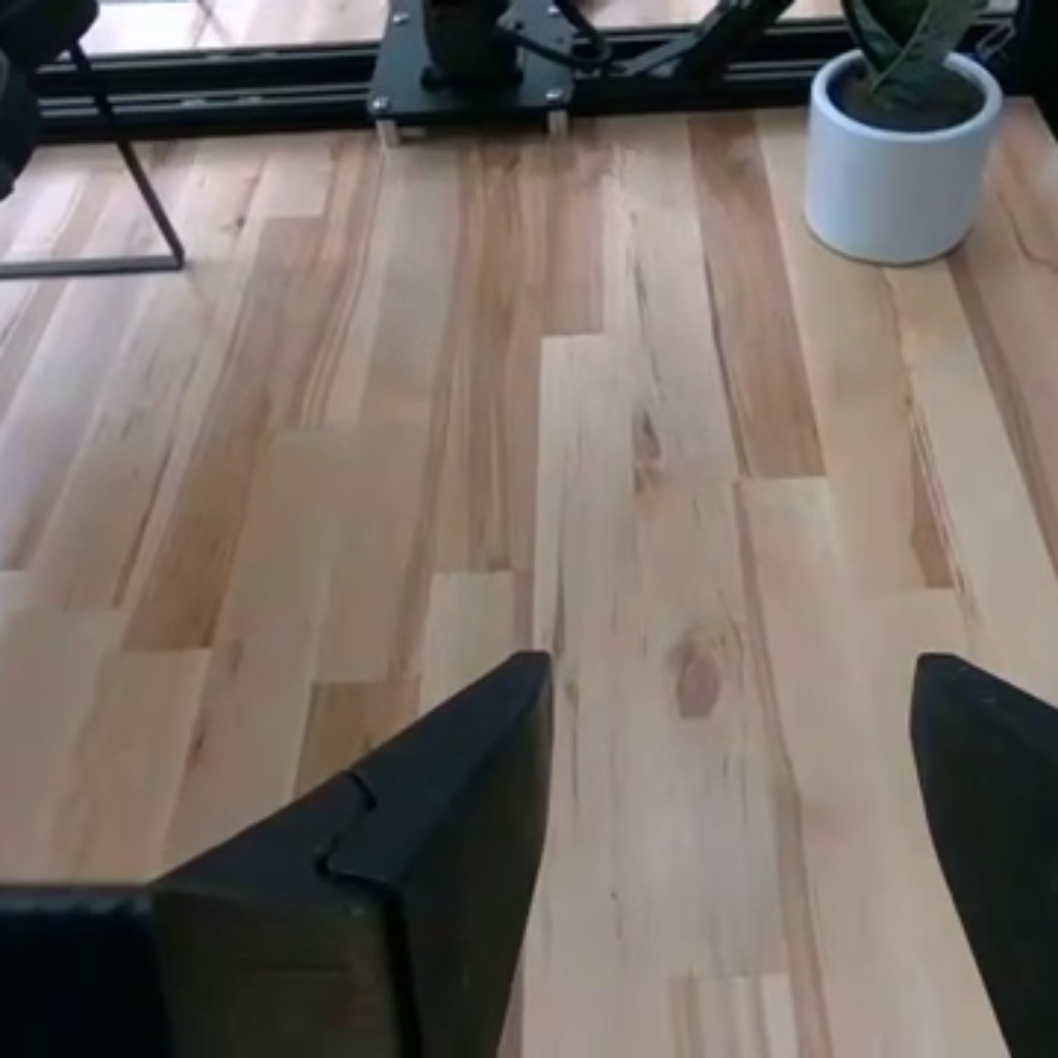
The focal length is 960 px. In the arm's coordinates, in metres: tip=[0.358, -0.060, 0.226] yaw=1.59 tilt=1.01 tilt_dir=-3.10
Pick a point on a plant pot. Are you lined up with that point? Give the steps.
Plant pot: at (900, 160)
Spot straight below the gripper: below the picture
Offset right in the picture ≈ 0.100 m
Offset up in the picture ≈ 0.383 m
Picture right, in the arm's axes = (cos(yaw), sin(yaw)) = (cos(1.59), sin(1.59)) = (-0.019, 1.000)
Picture up, in the arm's axes = (-sin(yaw), cos(yaw)) = (-1.000, -0.019)
Move = offset right × picture right + offset up × picture up = 0.100 × (-0.019, 1.000) + 0.383 × (-1.000, -0.019) = (-0.385, 0.093) m
Goal = tip + move = (0.358, -0.060) + (-0.385, 0.093) = (-0.027, 0.033) m
Length of the move = √((-0.385)² + 0.093²) = 0.396 m
Lined up (within 0.02 m)? 0.396 ≥ 0.02, so no
